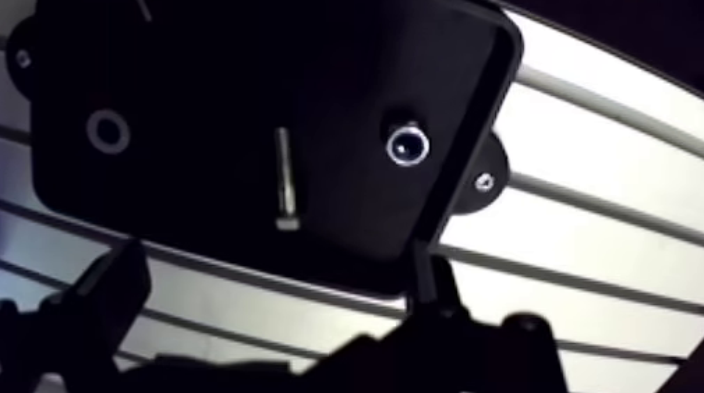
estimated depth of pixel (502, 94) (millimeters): 205
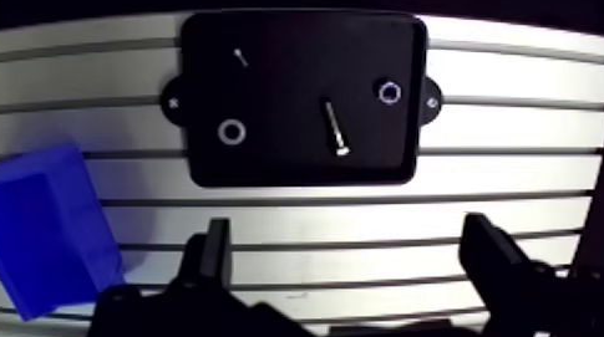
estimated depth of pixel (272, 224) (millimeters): 453
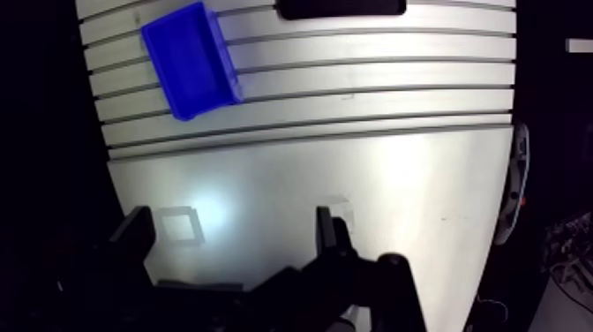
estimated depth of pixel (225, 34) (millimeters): 503
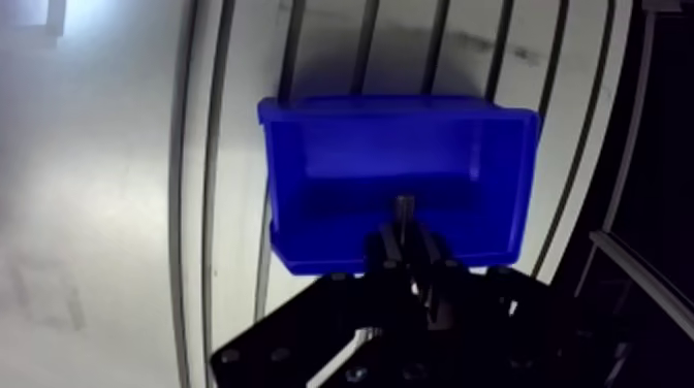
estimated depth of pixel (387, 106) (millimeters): 230
